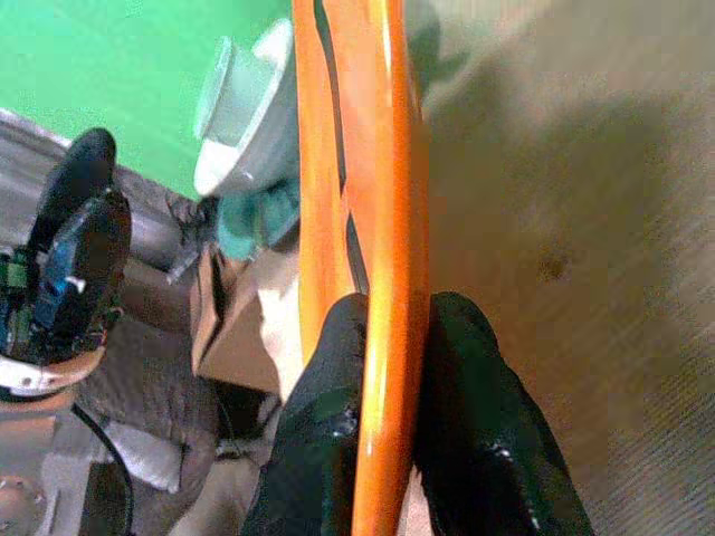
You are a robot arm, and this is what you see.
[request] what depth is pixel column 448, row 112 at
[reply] About 25.9 centimetres.
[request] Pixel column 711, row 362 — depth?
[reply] Roughly 12.2 centimetres.
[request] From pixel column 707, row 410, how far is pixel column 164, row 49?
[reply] I'd say 65.6 centimetres.
